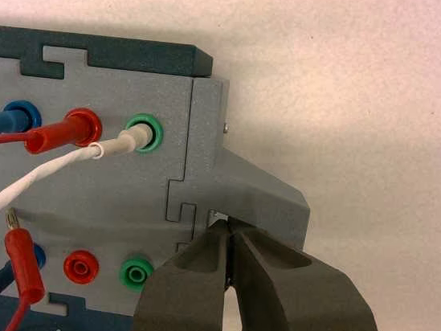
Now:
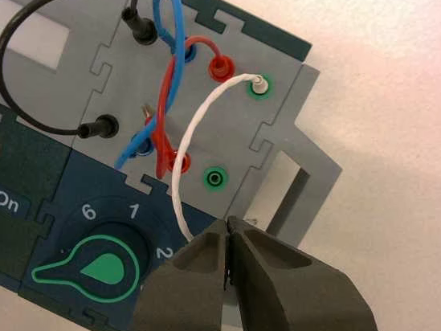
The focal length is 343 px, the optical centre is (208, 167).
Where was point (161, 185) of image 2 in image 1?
[76, 299]
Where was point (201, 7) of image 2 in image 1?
[20, 52]
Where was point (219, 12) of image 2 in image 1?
[47, 49]
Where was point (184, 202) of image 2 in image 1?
[113, 313]
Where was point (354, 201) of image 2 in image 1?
[362, 203]
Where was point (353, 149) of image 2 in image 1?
[338, 140]
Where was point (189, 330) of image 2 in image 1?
on the gripper
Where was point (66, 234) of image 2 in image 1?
out of view
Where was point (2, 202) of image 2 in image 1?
out of view
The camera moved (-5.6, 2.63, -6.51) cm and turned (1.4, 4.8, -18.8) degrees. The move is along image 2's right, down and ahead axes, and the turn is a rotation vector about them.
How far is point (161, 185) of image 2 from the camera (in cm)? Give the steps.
In image 1: (76, 299)
Lens distortion: small
Corrected for the turn = (76, 299) rotated by (-1.4, -4.8, 18.8) degrees = (2, 257)
Shift in x = 2 − 161 = -159 px
Pixels from centre = 2 − 208 = -206 px
Depth = (focal length × move right − pixels from centre × move ahead) ÷ shift = (343 × (-5.6) − (-206) × (-6.51)) ÷ (-159) = (-1920.8 − 1341.06) ÷ (-159) = -3261.86 ÷ (-159) = 20.5 cm
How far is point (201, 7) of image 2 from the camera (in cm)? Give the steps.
In image 1: (20, 52)
Lens distortion: small
Corrected for the turn = (20, 52) rotated by (-1.4, -4.8, 18.8) degrees = (32, -5)
Shift in x = 32 − 201 = -169 px
Pixels from centre = 32 − 208 = -176 px
Depth = (focal length × move right − pixels from centre × move ahead) ÷ shift = (343 × (-5.6) − (-176) × (-6.51)) ÷ (-169) = (-1920.8 − 1145.76) ÷ (-169) = -3066.56 ÷ (-169) = 18.1 cm
